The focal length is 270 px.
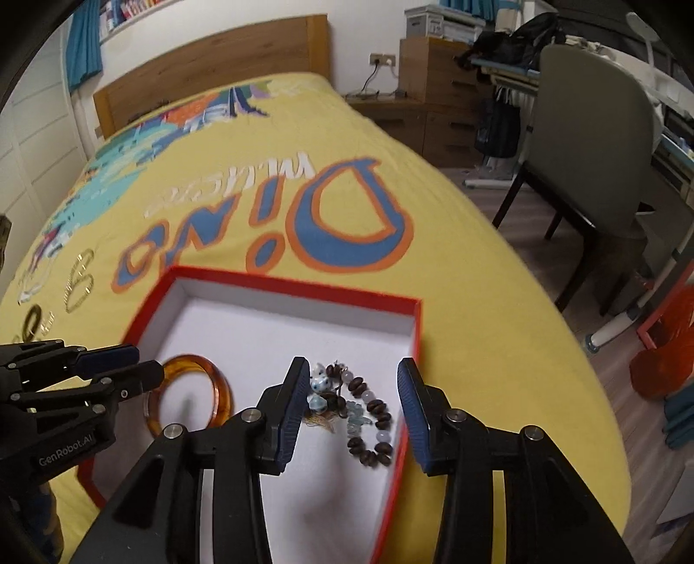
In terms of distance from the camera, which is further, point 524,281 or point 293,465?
point 524,281

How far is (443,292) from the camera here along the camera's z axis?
208mm

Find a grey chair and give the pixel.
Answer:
(599, 143)

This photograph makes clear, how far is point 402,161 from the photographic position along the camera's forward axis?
0.387 metres

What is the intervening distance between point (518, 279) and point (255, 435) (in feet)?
0.868

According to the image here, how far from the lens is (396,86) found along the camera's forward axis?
4.402 feet

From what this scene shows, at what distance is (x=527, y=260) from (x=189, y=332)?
3.822ft

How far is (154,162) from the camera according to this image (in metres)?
0.511

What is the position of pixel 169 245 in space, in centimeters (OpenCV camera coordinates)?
(-21.5, -6.0, 25.5)

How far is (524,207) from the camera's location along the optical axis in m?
1.213

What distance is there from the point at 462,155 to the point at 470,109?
0.320 m

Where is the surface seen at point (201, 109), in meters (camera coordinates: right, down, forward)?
(-0.680, -0.834, 0.836)

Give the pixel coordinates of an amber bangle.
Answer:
[221,393]

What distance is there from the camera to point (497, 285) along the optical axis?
0.722ft

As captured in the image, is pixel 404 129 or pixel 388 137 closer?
pixel 388 137

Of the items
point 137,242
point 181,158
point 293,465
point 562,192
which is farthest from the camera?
point 562,192

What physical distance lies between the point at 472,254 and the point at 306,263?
16.0cm

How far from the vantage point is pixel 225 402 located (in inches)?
5.91

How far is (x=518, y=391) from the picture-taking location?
15.2 centimetres
